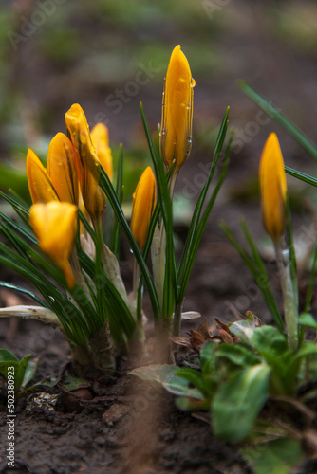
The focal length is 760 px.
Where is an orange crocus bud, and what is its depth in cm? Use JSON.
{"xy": [177, 111], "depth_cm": 25.6}
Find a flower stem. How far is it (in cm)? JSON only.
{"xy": [288, 295], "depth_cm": 25.1}
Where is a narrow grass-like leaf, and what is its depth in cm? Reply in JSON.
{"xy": [167, 225], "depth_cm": 25.0}
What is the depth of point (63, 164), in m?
0.253
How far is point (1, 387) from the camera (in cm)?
28.2
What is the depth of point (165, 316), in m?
0.274
